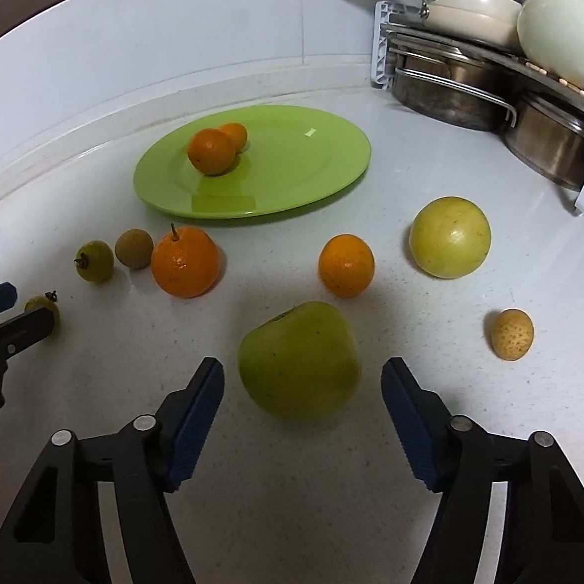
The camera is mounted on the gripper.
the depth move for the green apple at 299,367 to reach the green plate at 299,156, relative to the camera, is farther
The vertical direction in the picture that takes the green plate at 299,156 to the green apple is down.
